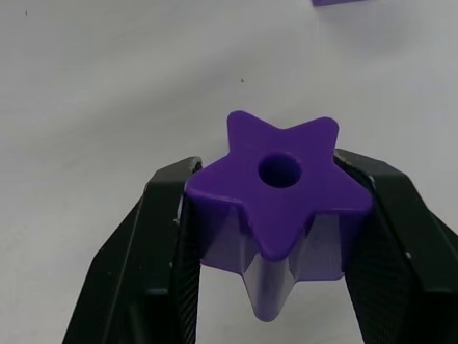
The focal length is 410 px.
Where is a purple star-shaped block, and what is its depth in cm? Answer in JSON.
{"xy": [280, 191], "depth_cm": 7.3}
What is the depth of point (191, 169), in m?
0.09
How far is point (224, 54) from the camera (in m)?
0.15
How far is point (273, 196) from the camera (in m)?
0.07
